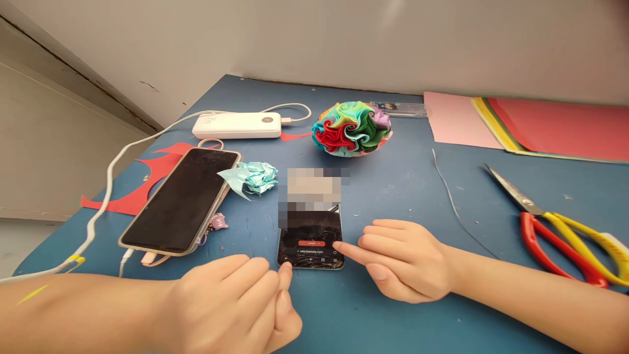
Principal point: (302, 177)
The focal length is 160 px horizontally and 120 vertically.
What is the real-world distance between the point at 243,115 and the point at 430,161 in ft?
1.141

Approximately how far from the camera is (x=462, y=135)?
30.6cm

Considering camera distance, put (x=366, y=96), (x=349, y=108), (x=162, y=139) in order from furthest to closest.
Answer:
(x=366, y=96)
(x=162, y=139)
(x=349, y=108)

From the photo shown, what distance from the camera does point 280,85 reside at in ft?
1.325

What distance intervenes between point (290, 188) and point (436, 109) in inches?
15.99

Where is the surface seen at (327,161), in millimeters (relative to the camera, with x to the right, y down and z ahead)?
(43, -35, 262)

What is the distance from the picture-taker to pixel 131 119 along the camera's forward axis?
30.36 inches

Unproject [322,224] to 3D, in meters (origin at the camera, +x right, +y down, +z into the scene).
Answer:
(0.026, 0.078, 0.194)

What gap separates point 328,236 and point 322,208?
4.5 centimetres

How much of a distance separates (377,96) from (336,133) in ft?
1.016

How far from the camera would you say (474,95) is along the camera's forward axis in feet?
1.217

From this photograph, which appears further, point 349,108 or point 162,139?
point 162,139

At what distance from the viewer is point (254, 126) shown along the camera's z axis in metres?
0.273

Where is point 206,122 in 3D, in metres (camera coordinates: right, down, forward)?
(-0.168, -0.128, 0.274)

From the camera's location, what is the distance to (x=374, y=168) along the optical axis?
0.255m

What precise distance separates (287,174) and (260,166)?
50 mm

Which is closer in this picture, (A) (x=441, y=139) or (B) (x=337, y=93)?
(A) (x=441, y=139)

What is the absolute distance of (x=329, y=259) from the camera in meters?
0.173

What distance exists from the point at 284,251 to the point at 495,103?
604 millimetres

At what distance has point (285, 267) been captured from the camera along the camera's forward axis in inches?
5.87

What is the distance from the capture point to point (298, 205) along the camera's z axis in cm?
20.9

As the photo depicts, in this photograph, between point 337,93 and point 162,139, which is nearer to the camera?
point 162,139

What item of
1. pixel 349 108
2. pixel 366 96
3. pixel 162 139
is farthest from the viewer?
pixel 366 96
